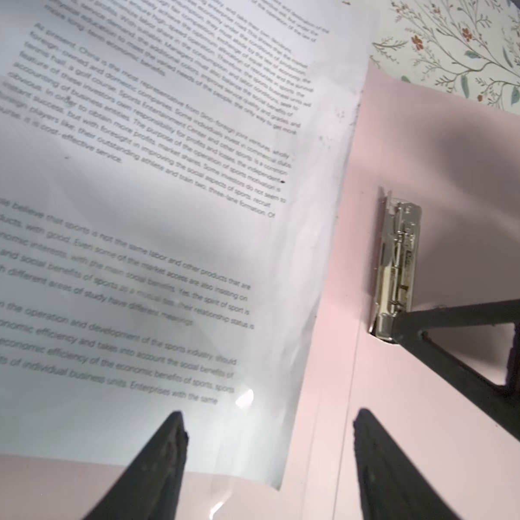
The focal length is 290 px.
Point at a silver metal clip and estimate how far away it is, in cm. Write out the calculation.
Location: (403, 213)
Edge pixels: (387, 340), (404, 200)
Size in pixels = √((404 - 387)² + (340 - 200)²) = 141 px
Actual size ≈ 9.7 cm
Distance from the camera = focal length · actual size / size in pixels = 290 · 9.7 / 141 = 20.0 cm
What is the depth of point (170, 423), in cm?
8.6
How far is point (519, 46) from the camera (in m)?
0.361
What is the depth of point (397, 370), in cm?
20.0
